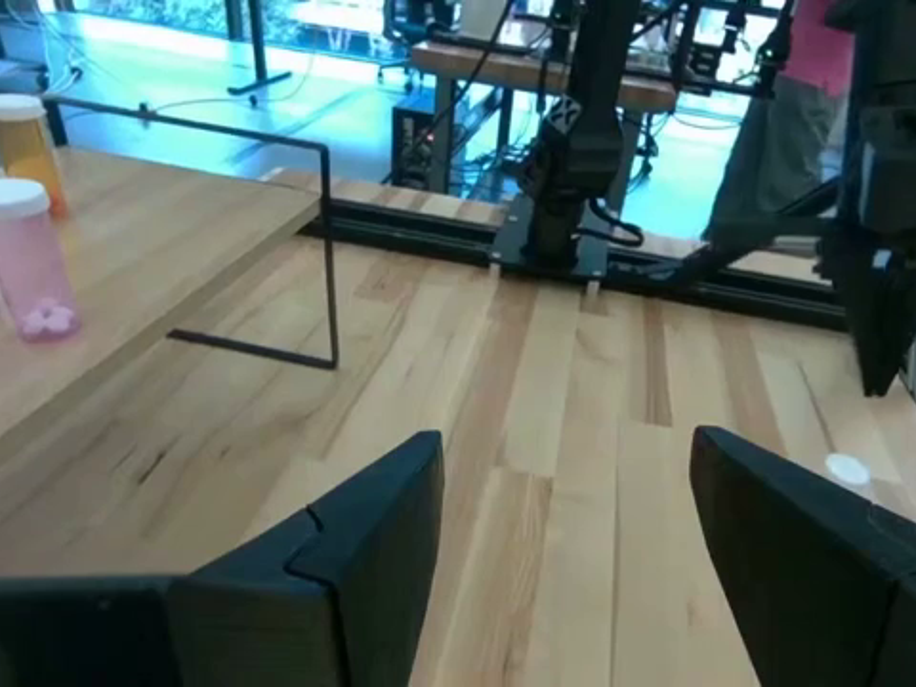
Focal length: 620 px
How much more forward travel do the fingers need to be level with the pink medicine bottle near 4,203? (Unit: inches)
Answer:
5.2 in.
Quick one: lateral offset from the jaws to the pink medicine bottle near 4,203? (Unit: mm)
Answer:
197 mm left.
